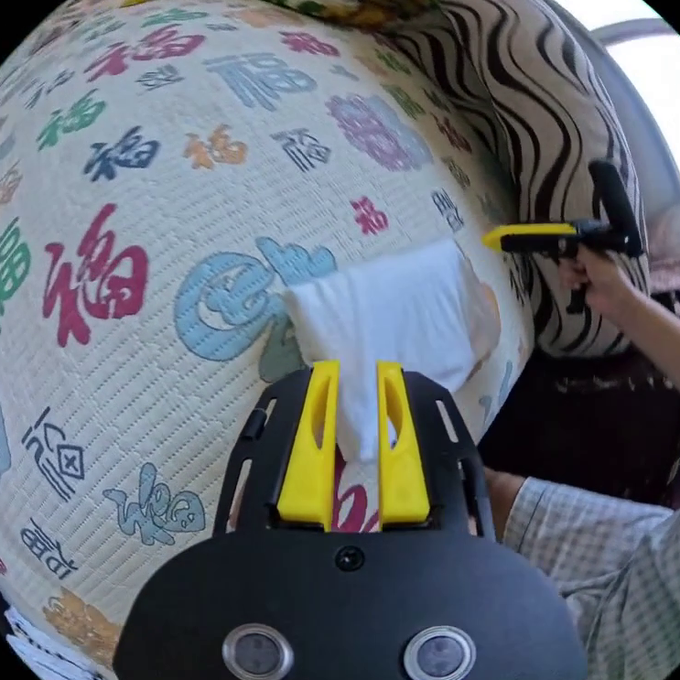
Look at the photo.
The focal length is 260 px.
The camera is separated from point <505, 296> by 17.2 inches.
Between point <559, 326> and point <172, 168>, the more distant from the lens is point <559, 326>.
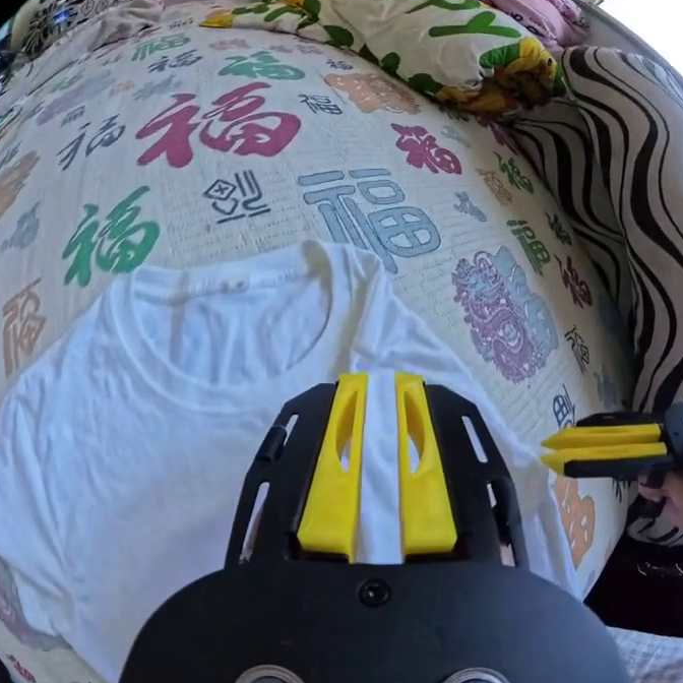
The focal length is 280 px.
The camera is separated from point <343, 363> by 10.1 inches.
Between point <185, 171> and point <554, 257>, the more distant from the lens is point <554, 257>.
